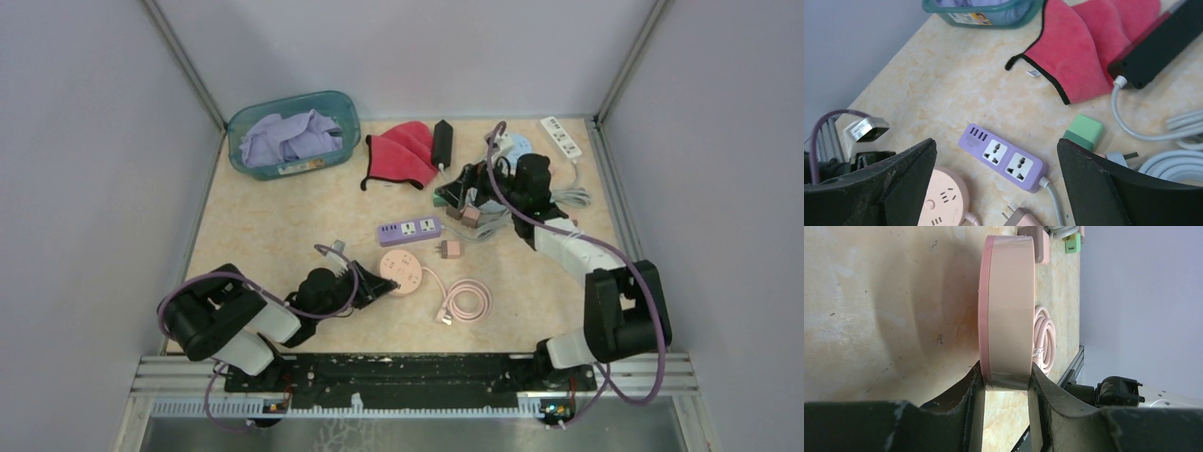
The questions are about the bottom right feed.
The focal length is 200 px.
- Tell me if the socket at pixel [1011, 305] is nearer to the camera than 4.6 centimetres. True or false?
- false
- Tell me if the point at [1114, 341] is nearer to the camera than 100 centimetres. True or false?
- true
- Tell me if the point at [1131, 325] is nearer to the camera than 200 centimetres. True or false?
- true
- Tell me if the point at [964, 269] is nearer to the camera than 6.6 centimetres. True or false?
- false
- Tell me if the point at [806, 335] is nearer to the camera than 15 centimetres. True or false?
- true
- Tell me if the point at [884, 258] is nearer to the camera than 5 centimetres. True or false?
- false
